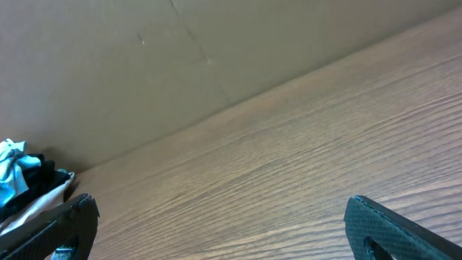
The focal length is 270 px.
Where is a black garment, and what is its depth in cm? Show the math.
Location: (44, 178)
Endpoints: (0, 221), (53, 162)
Size in pixels = √((53 − 0)² + (221 − 162)²) = 79 px
Physical size ≈ 17.7 cm
Distance = focal length × physical size ÷ size in pixels = 270 × 17.7 ÷ 79 = 60.5 cm
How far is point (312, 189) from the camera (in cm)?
32.2
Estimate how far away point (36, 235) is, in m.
0.07
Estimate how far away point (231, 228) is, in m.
0.33
